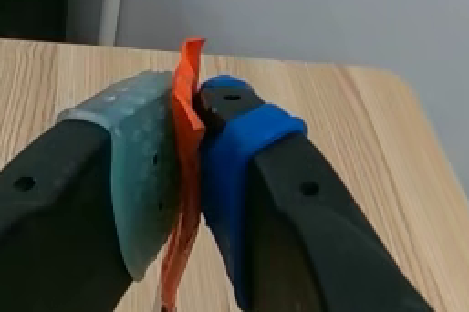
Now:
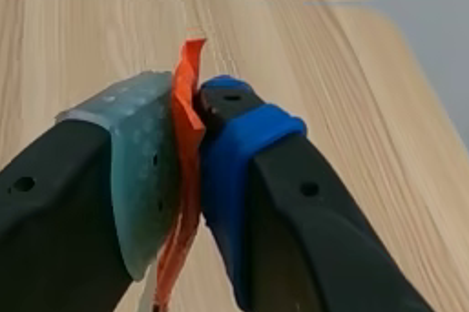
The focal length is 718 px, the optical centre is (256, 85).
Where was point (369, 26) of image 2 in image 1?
[388, 92]
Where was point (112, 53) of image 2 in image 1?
hidden
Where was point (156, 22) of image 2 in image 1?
hidden
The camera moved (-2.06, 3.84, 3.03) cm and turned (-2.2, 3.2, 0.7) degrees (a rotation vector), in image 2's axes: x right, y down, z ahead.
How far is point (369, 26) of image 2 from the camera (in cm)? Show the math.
In image 1: (388, 92)
Lens distortion: small
Without the rotation = (388, 92) rotated by (2.2, -3.2, -0.7) degrees = (347, 63)
Parallax in y = 63 − 26 = 37 px
Pixels from centre = 63 − 85 = -22 px
Depth = (focal length × move down − pixels from centre × move ahead) / parallax = (718 × 3.84 − (-22) × 3.03) / 37 = (2757.12 − (-66.66)) / 37 = 2823.78 / 37 = 76.3 cm
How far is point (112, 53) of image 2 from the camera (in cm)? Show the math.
In image 1: hidden, so can't triangulate
Depth by eye ≈ 62.7 cm
